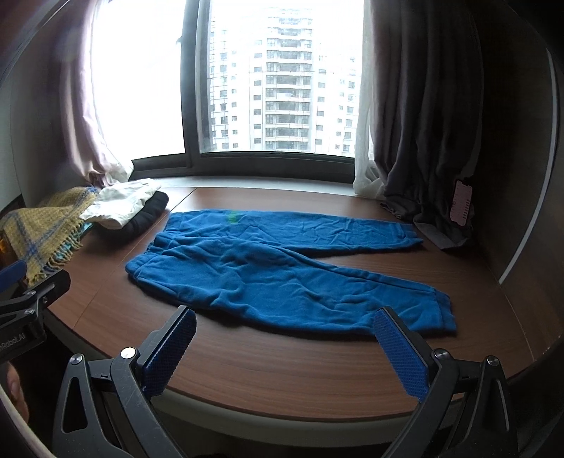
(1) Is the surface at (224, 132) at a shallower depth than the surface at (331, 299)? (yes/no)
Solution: no
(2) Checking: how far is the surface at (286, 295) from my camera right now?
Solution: 13.3 inches
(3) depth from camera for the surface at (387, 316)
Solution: 3.8 inches
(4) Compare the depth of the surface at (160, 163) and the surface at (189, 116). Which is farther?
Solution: the surface at (160, 163)
